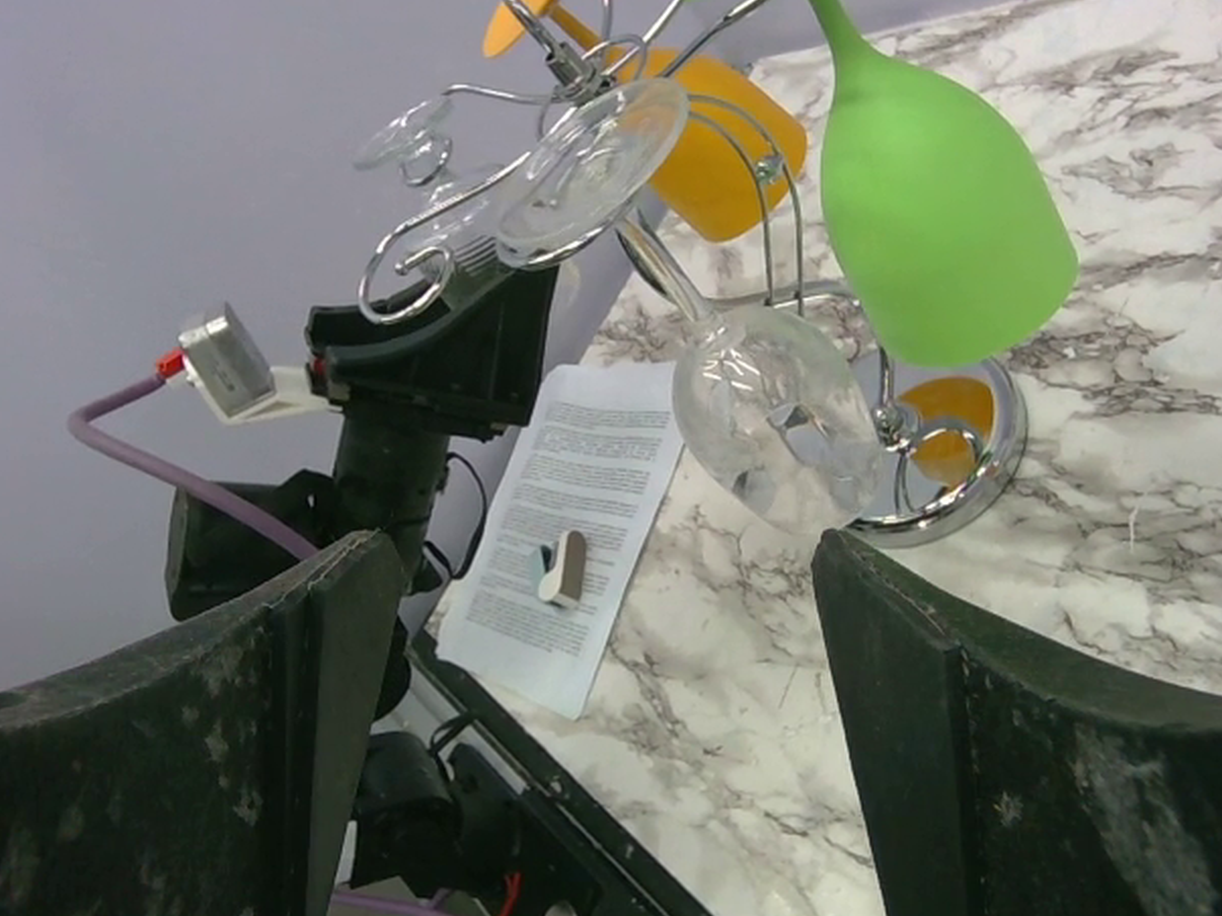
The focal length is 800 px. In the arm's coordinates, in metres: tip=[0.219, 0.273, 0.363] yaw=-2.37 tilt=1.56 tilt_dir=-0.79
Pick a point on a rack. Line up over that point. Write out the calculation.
Rack: pixel (947, 465)
Going straight down, the gripper lands at: (1097, 863)
Offset right in the picture ~ -0.002 m
Offset up in the picture ~ 0.216 m
Picture right, in the arm's axes = (cos(yaw), sin(yaw)) = (cos(-2.37), sin(-2.37)) = (-0.717, -0.697)
Picture up, in the arm's axes = (-sin(yaw), cos(yaw)) = (0.697, -0.717)
Move = offset right * picture right + offset up * picture up = -0.002 * (-0.717, -0.697) + 0.216 * (0.697, -0.717) = (0.152, -0.153) m
New position = tip + move = (0.219, 0.273) + (0.152, -0.153) = (0.371, 0.120) m
Distance to move = sqrt(0.152**2 + (-0.153)**2) = 0.216 m
Lined up before moving (within 0.02 m)? 0.216 >= 0.02, so no
